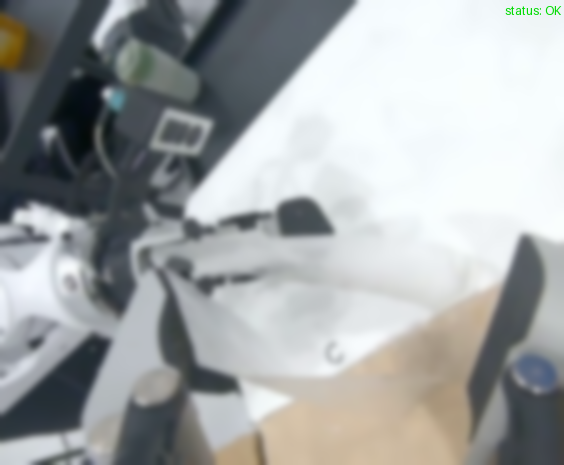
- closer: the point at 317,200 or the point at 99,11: point at 317,200
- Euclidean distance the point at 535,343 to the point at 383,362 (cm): 11.0
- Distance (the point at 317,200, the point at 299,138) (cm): 7.3
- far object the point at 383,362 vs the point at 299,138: point at 299,138
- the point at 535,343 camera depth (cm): 8.1
